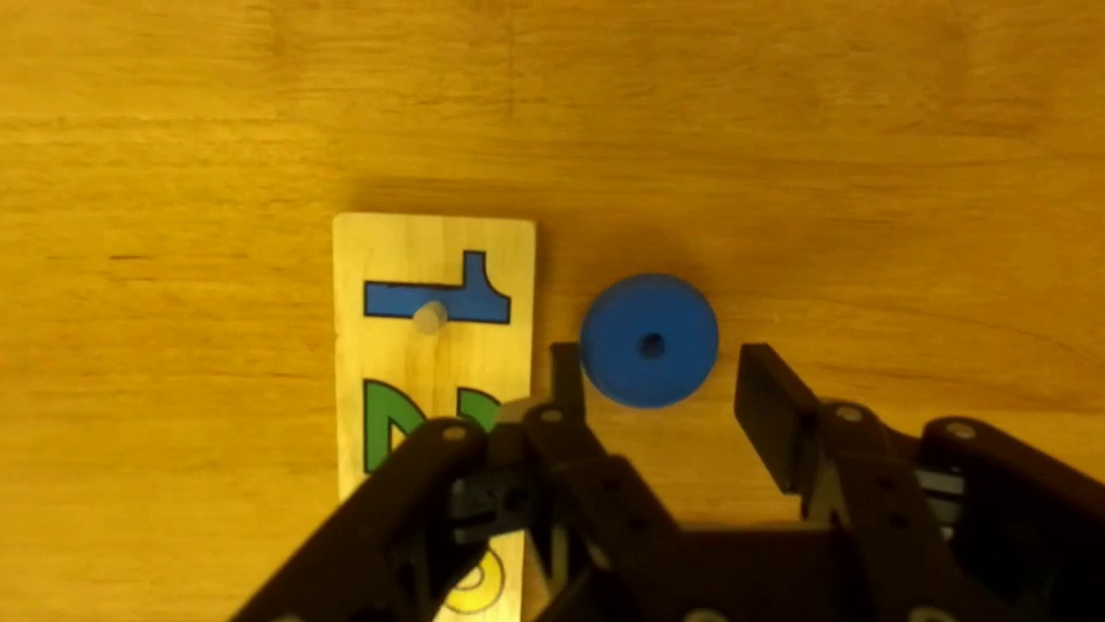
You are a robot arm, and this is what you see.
I need the width of the blue disc. -> 1.4 in
How far is the wooden board from me, looking through this camera? -> 6.9 in
